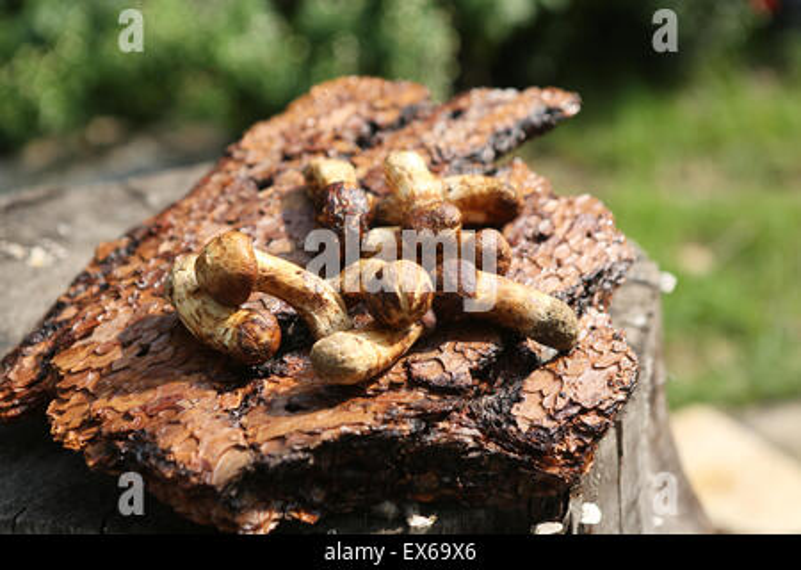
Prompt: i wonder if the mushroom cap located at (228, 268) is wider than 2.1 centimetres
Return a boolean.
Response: True

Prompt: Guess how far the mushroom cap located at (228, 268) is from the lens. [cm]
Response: 78.2 centimetres.

